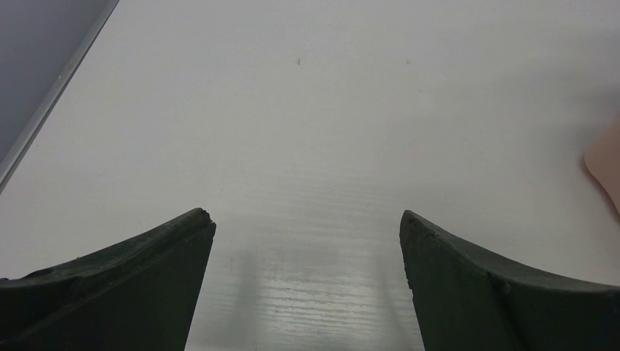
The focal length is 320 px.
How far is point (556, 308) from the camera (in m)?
0.055
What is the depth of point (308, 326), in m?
0.171
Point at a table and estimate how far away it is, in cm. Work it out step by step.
Location: (328, 110)
Endpoints: (14, 175), (586, 175)
Apparent span = 586 − 14 = 572 px
Actual span ≈ 39.4 cm
Depth = focal length × actual span / apparent span = 320 × 39.4 / 572 = 22.0 cm
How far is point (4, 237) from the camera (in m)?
0.197
